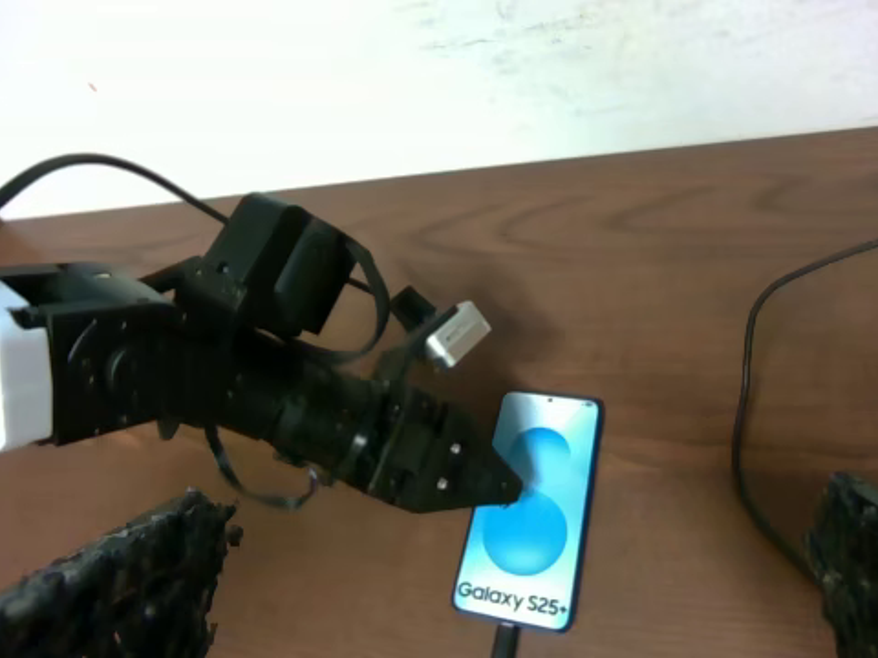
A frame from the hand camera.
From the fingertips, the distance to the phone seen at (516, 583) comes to 0.303 m.
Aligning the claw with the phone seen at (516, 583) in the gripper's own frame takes 0.009 m to the right and 0.229 m down.
